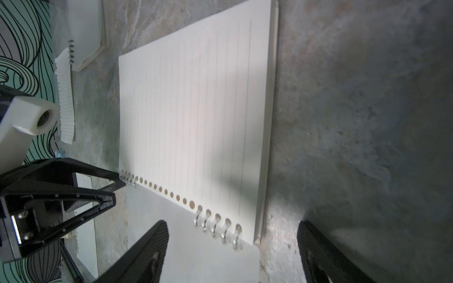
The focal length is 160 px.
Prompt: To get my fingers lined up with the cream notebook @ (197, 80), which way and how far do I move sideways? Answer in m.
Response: Left 0.029 m.

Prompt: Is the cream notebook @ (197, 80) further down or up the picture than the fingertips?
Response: Up.

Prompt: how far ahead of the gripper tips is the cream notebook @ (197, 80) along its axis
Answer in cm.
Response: About 8.3 cm.

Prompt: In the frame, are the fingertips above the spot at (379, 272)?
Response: Yes.

